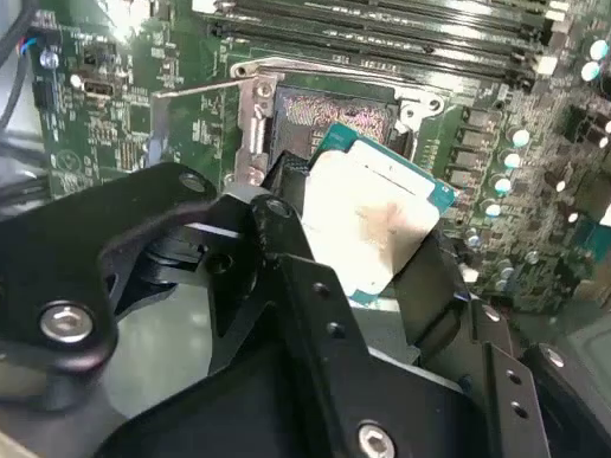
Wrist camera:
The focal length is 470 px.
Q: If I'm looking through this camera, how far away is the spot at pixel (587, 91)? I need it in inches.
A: It's about 8.8 inches away.
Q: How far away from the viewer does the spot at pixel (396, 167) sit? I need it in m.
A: Its depth is about 0.142 metres.
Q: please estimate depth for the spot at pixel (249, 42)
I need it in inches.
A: I'd say 8.6 inches.
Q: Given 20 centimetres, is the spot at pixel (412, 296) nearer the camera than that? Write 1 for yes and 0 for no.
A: 1
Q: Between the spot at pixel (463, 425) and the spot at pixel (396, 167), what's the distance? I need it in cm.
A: Estimated: 8.0 centimetres.
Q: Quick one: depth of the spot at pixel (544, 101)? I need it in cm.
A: It's roughly 22.7 centimetres from the lens.
